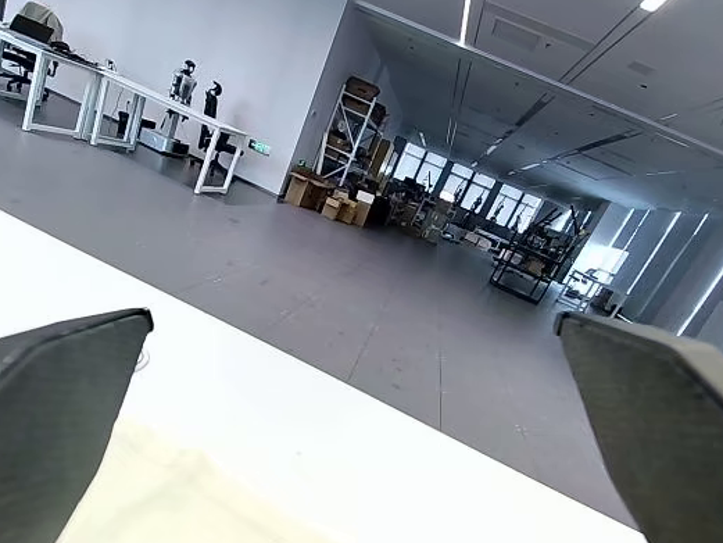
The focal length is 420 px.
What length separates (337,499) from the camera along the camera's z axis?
295 mm

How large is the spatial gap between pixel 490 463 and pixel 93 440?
16.04 inches

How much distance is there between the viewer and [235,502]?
0.866 ft

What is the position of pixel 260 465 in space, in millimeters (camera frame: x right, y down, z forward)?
(-74, 142, 299)

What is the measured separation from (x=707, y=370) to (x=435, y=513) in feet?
1.019

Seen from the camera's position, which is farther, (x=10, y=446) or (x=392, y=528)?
(x=392, y=528)

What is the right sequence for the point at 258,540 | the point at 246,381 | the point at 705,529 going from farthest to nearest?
1. the point at 246,381
2. the point at 258,540
3. the point at 705,529

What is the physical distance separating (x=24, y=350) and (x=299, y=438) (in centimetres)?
30.6

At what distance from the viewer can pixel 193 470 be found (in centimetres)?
27.5

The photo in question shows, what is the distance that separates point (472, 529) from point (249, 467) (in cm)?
17.7

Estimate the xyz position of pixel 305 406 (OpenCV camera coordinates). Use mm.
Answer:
(-51, 124, 381)

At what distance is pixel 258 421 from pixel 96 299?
225 millimetres

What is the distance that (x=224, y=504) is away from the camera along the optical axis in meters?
0.261

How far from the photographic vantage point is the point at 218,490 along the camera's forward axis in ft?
0.877

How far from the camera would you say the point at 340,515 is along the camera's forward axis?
28.2 centimetres

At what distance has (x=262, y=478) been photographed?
0.289 meters

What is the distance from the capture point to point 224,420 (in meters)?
0.328

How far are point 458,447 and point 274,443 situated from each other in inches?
7.61

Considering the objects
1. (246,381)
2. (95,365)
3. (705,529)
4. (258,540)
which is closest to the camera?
(705,529)

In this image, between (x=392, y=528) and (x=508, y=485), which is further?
(x=508, y=485)

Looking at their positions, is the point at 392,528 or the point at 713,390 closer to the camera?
the point at 713,390

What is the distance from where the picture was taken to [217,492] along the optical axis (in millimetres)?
266

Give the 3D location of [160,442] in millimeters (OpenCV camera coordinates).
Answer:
(-140, 119, 287)
